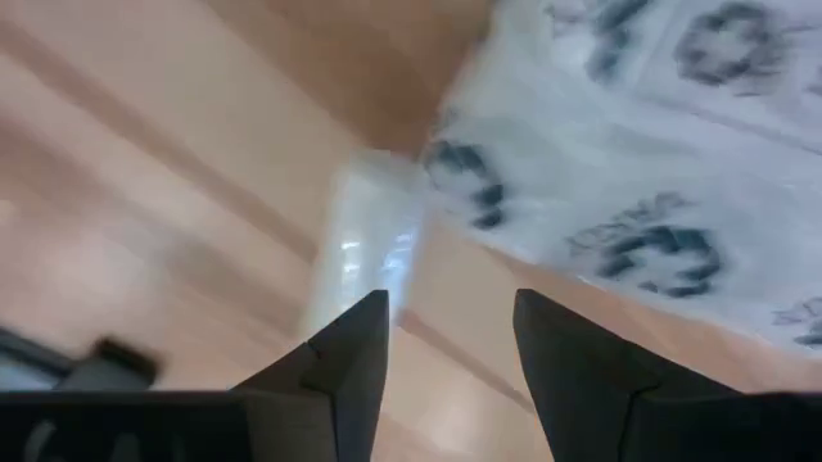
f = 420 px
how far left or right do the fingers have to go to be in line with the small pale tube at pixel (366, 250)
left: 1 in
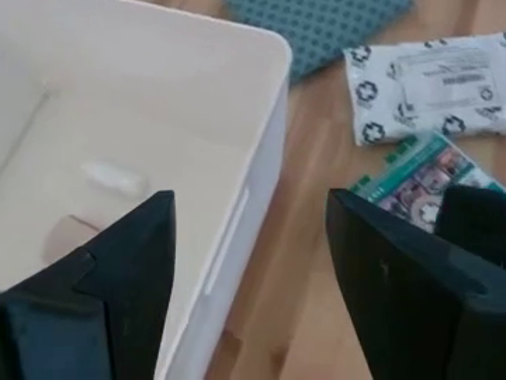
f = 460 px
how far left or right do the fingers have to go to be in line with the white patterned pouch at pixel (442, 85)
right: 9 in
